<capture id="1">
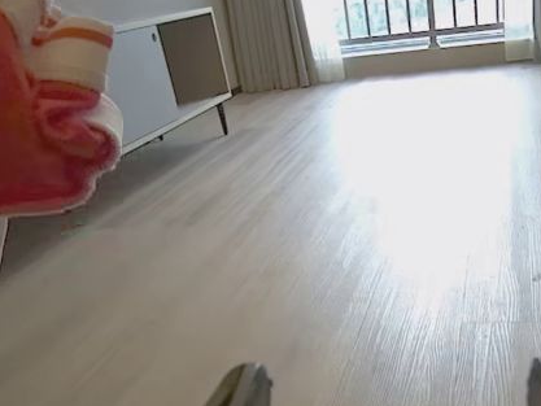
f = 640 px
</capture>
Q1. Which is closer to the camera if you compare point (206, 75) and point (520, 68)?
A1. point (206, 75)

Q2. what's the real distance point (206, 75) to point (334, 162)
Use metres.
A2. 0.71 m

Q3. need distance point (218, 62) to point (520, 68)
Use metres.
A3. 1.48 m

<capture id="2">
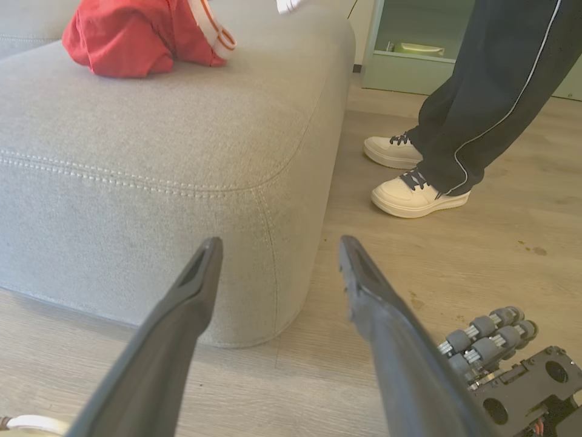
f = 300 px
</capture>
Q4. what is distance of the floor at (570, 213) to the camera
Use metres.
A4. 0.84 m

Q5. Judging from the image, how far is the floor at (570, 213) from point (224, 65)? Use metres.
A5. 1.03 m

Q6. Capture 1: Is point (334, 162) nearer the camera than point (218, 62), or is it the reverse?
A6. point (334, 162)

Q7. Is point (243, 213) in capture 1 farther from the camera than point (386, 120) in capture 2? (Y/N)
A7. Y

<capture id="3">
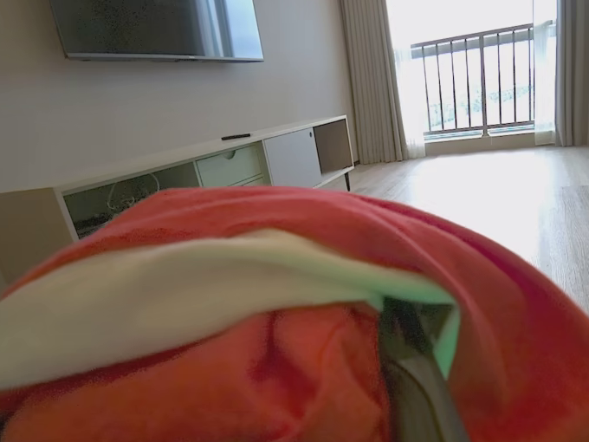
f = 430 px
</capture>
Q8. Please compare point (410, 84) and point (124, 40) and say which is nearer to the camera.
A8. point (124, 40)

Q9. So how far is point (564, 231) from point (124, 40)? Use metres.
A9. 1.81 m

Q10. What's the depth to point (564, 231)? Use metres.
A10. 1.49 m

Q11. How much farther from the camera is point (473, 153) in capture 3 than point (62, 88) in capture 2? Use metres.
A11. 2.91 m

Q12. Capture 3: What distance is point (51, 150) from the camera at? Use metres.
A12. 1.58 m

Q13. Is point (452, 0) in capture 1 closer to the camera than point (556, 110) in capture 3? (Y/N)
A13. N

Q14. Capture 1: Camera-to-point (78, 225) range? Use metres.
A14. 2.01 m

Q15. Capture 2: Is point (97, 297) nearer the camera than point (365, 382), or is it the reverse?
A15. point (97, 297)

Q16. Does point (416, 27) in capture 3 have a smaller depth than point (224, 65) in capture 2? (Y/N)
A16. N

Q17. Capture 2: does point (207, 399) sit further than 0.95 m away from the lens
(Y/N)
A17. N

